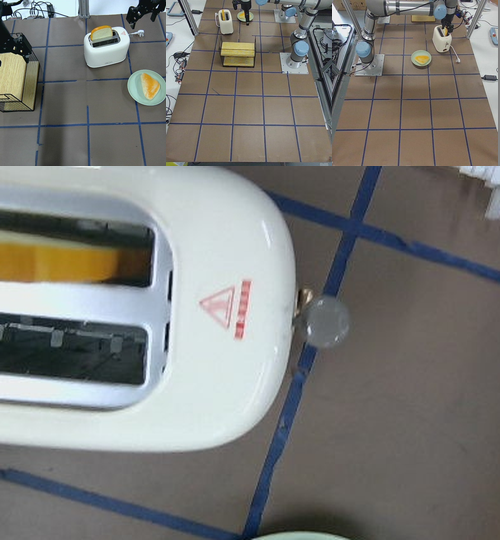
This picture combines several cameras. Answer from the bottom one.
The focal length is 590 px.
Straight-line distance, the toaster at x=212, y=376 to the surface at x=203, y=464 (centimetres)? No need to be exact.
Approx. 19 cm
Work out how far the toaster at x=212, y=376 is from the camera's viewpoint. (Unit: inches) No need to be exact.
Approx. 10 in
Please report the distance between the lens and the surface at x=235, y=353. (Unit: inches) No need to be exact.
Approx. 10 in
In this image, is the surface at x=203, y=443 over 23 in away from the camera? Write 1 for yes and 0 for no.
0
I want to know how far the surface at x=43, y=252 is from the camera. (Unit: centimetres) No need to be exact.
Approx. 20 cm
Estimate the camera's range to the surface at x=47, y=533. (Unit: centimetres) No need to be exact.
Approx. 43 cm
